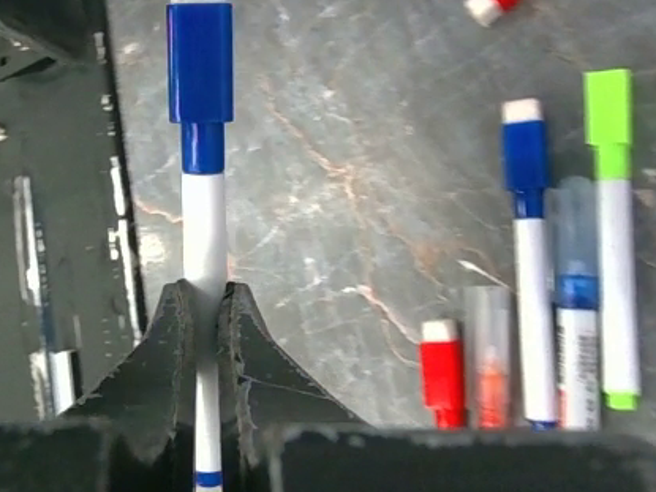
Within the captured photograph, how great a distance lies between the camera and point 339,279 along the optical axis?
10.94 inches

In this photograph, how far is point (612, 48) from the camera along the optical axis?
0.243m

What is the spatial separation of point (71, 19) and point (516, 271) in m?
0.172

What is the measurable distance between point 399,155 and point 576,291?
0.080m

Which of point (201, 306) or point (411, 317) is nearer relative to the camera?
point (201, 306)

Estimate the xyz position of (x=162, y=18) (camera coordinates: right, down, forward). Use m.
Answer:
(-0.081, -0.112, 0.324)

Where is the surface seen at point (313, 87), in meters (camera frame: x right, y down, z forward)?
(-0.007, -0.067, 0.288)

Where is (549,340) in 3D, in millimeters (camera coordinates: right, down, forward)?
(71, 31, 240)

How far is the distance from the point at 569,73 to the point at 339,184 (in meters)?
0.091

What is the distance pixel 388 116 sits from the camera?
274 millimetres

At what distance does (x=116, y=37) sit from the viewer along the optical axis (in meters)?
0.335

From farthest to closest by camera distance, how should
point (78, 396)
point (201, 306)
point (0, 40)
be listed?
point (0, 40), point (78, 396), point (201, 306)

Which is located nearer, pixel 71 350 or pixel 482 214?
pixel 482 214

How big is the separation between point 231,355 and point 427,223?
172 millimetres

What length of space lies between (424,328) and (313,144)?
89 mm

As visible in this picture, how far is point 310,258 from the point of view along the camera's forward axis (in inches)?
11.17

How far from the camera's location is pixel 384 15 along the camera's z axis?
0.907 feet

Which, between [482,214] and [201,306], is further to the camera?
[482,214]

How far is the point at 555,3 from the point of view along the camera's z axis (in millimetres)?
251

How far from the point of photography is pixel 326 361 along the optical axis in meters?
0.278

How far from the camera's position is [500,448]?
36 mm

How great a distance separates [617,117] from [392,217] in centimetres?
8.3

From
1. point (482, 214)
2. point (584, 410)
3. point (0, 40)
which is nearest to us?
point (584, 410)
